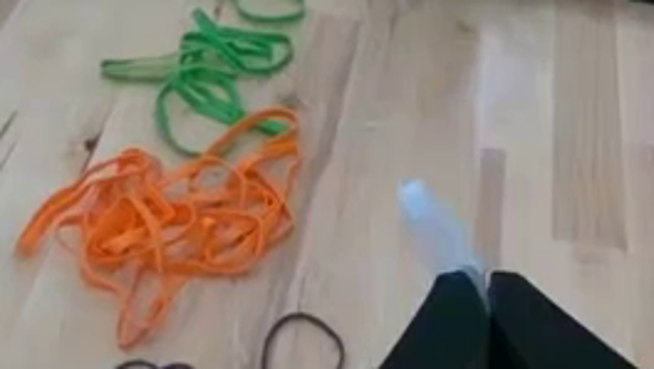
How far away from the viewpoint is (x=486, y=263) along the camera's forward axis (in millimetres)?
432

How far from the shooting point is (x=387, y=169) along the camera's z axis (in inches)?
18.36

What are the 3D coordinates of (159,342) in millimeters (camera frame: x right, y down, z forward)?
(-79, 77, 401)

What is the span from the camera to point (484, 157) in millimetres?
475

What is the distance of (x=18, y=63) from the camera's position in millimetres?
506

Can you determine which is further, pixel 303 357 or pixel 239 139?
pixel 239 139

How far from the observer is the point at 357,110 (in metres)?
0.493

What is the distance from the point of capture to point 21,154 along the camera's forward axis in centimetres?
46.6

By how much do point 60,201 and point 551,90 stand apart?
29.9 centimetres

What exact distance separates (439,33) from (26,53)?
10.19 inches

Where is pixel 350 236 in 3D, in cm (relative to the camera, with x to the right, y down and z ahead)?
(1.4, 2.8, 44.0)

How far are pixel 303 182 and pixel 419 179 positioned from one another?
0.067m

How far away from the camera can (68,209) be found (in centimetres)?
43.8

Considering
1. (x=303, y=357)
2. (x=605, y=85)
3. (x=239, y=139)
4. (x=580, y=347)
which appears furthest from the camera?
(x=605, y=85)

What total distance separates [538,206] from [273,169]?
0.501 feet

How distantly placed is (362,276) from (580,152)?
0.161 meters

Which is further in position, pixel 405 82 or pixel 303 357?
pixel 405 82

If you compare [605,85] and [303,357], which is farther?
[605,85]

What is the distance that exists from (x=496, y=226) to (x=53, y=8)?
0.314m

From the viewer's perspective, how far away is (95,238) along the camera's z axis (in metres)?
0.421

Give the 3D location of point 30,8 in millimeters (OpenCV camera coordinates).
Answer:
(-186, -112, 534)

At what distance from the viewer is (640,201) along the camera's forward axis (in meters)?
0.458

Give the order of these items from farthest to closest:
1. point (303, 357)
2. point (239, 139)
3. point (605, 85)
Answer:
point (605, 85) → point (239, 139) → point (303, 357)
